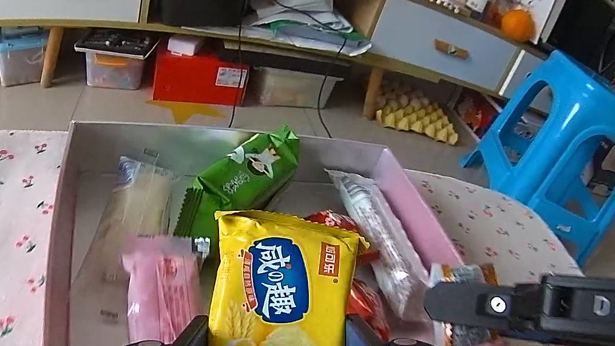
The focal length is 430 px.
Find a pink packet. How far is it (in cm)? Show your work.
Pixel: (163, 284)
Endpoints: (127, 292), (199, 287)
Apparent size = sqrt((199 - 127)**2 + (292 - 287)**2) = 72 px
Actual size ~ 3.6 cm
Depth = focal length * actual size / apparent size = 430 * 3.6 / 72 = 21.5 cm
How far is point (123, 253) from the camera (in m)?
0.212
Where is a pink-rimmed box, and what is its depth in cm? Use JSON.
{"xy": [186, 150], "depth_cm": 29.3}
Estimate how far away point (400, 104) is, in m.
1.224
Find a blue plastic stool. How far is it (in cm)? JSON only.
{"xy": [589, 114], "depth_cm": 71.6}
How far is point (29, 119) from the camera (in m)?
0.820
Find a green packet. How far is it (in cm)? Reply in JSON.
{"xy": [246, 179], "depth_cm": 25.2}
